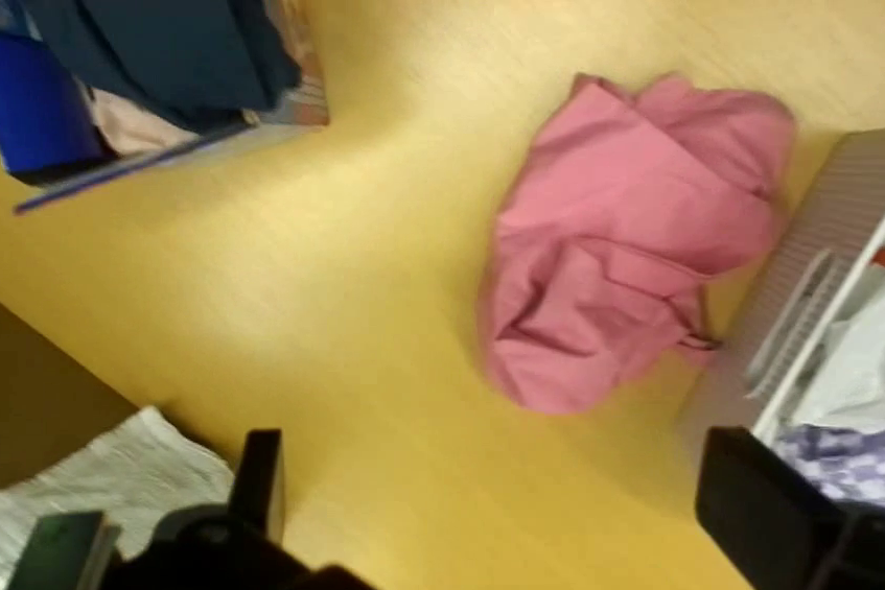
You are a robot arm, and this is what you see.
Prompt: Give your best guess for how wide the pink cloth at [636, 212] is.
[A] 4.7 centimeters
[B] 18.1 centimeters
[C] 9.2 centimeters
Response: B

Prompt: Estimate how far from the lens the pink cloth at [636, 212] is.
[A] 57.1 centimeters
[B] 110.5 centimeters
Response: A

